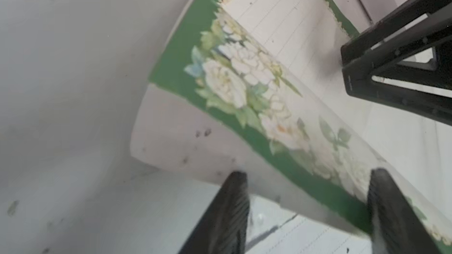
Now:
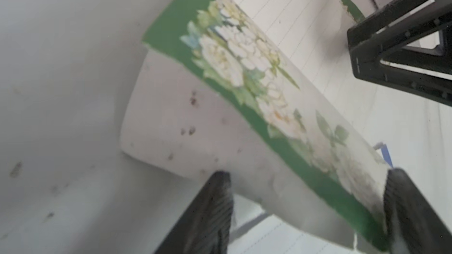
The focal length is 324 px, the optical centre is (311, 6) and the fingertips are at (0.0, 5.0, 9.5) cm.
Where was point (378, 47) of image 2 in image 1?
[369, 65]
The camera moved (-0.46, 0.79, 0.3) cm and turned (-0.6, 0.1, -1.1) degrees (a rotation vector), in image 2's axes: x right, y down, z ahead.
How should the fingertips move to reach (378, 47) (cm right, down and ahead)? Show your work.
In image 1: (369, 65)
Lens distortion: small, but non-square pixels can throw off triangulation
Estimated depth ≈ 17.1 cm
Right of the camera ≈ 3.6 cm
Down from the camera ≈ 2.0 cm
From the fingertips = (right, down, depth) − fingertips = (3.6, 2.0, 17.1) − (0.0, 5.0, 9.5) = (3.6, -3.0, 7.6) cm
Between the fingers? no
